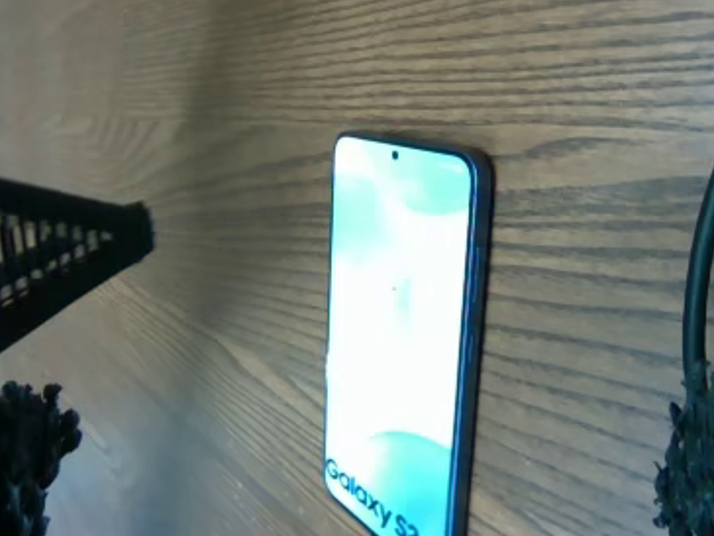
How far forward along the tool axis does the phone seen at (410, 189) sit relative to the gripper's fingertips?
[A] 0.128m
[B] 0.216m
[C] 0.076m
A
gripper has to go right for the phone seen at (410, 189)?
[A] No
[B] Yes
B
